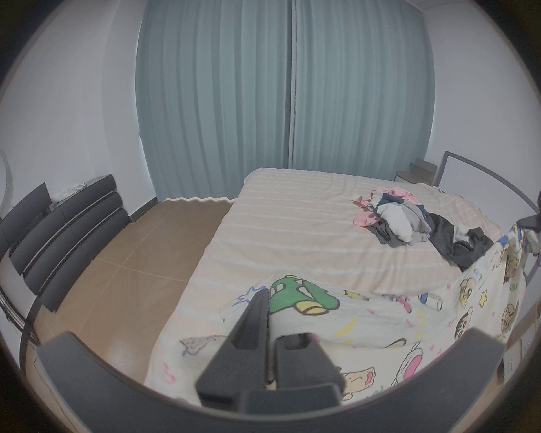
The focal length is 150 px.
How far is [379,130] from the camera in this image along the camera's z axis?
112.5cm

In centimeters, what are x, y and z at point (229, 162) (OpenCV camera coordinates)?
(-40.7, -54.7, 139.8)

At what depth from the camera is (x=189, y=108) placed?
1.085 meters

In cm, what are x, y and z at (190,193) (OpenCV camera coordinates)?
(-94.3, -27.1, 160.1)

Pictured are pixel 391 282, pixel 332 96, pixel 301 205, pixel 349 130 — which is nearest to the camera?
pixel 391 282

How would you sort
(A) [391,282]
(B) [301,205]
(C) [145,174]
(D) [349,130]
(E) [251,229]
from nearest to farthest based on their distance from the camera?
(A) [391,282] → (E) [251,229] → (B) [301,205] → (D) [349,130] → (C) [145,174]

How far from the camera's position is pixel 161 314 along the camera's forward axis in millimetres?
552

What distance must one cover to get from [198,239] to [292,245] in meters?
0.901

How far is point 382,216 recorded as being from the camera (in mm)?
447

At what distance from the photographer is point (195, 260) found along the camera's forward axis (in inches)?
35.05

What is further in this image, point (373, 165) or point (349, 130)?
point (373, 165)

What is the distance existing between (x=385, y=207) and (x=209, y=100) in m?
1.549

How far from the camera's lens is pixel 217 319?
0.238m

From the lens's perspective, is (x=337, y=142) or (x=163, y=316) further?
(x=337, y=142)

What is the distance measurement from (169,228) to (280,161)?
1217 millimetres

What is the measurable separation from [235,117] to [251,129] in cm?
18.9

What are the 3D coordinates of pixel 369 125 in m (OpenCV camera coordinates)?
(0.973, -0.893, 1.108)

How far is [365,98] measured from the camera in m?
0.975

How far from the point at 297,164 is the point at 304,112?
0.492 metres

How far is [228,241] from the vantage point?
0.441 meters

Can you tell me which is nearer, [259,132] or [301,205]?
[301,205]

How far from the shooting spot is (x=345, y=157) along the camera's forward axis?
4.286 feet

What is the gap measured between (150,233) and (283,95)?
168.9 centimetres
